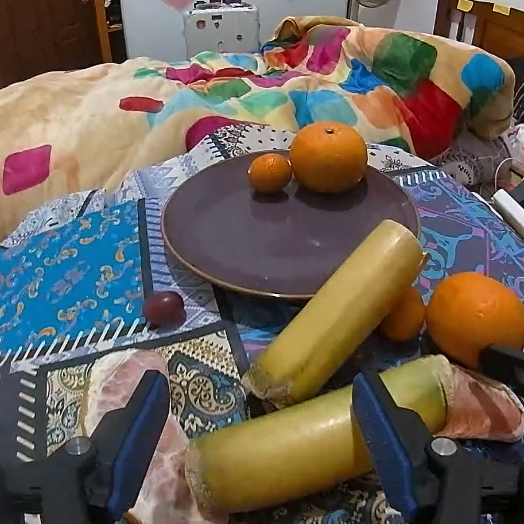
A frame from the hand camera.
To tow the patterned cloth located at 43,272 toward the nearer side edge of the picture, do you pull it right?

No.

Always grabbing the rightmost remaining item in view, which of the small orange located at 270,173 or the dark red fruit located at 164,308 gets picked second?

The dark red fruit.

After mirroring the image top-to-bottom, is the dark red fruit located at 164,308 on the left or right side?

Left.

Which half of the photo should I crop off to keep the part of the patterned cloth located at 43,272, right or left?

Right.

